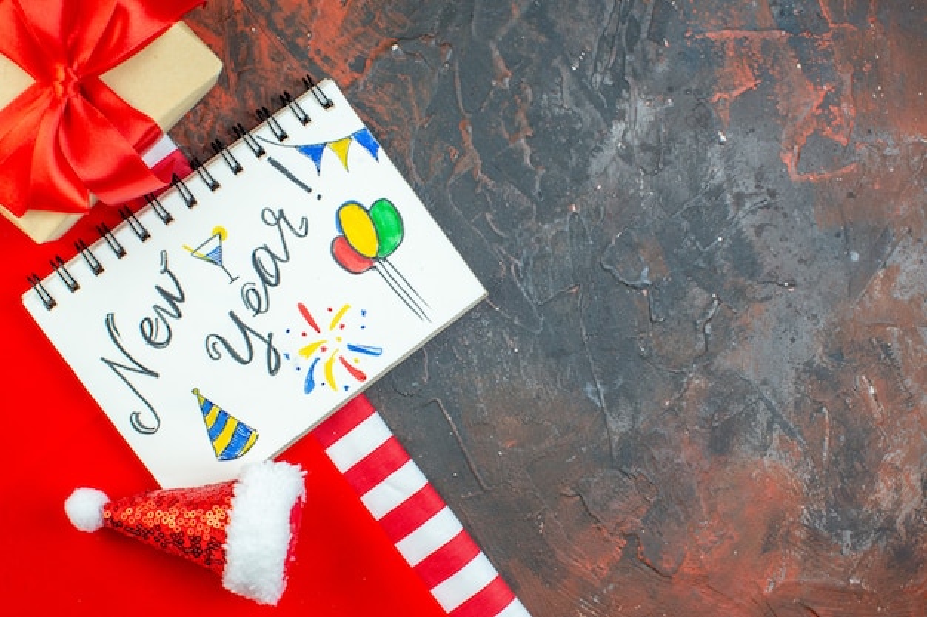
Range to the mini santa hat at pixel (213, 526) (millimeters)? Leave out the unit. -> 688
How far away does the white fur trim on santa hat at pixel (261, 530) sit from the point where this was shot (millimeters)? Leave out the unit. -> 685
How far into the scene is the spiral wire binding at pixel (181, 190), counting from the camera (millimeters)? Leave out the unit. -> 742
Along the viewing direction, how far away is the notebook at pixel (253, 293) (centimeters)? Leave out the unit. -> 74.6
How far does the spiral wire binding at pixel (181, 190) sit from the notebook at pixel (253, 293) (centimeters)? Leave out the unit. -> 7.0
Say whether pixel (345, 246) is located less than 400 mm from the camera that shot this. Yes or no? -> No
